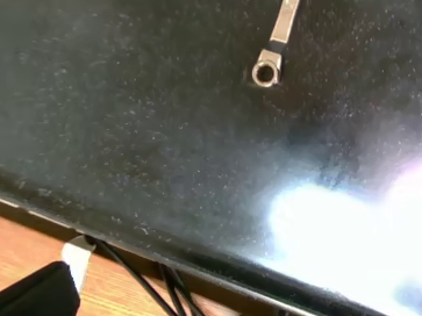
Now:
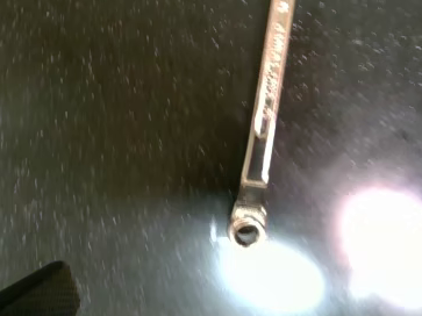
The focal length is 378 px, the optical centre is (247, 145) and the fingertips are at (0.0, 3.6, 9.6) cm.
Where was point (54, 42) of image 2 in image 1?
out of view
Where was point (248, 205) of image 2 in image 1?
[270, 53]
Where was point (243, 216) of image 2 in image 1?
[264, 60]
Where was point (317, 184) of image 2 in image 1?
[327, 52]
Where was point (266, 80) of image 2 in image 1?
out of view
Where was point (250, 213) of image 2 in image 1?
[270, 58]
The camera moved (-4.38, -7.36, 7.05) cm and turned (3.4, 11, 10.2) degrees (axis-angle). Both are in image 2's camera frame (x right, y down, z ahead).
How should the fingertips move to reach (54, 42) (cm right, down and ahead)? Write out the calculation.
Same point in image 1: out of view, so can't triangulate
Depth: about 19.5 cm
Right of the camera: about -10.1 cm
Down from the camera: about -5.4 cm
Offset = (right, down, depth) - fingertips = (-10.1, -5.4, 19.5) - (0.0, 3.6, 9.6) = (-10.1, -9.0, 9.9) cm
Between the fingers? no
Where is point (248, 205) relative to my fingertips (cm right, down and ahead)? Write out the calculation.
Same point in image 1: (270, 53)
Lens distortion: small
Without the rotation = (270, 53) rotated by (-3.4, -11, -10.2) degrees = (183, 79)
Disparity in y = 79 - 205 = -126 px
Pixels from centre = 79 - 145 = -66 px
Depth = (focal length * move down - pixels from centre * move ahead) / disparity = (378 * (-7.36) - (-66) * 7.05) / (-126) = (-2782.08 - (-465.3)) / (-126) = -2316.78 / (-126) = 18.4 cm
Right of the camera = (x - centre x) * depth / focal length = (248 - 247) * 18.4 / 378 = 0.0 cm
Down from the camera = (y - centre y) * depth / focal length = (205 - 145) * 18.4 / 378 = 2.9 cm
Offset = (right, down, depth) - fingertips = (0.0, 2.9, 18.4) - (0.0, 3.6, 9.6) = (0.0, -0.7, 8.8) cm
Between the fingers? no
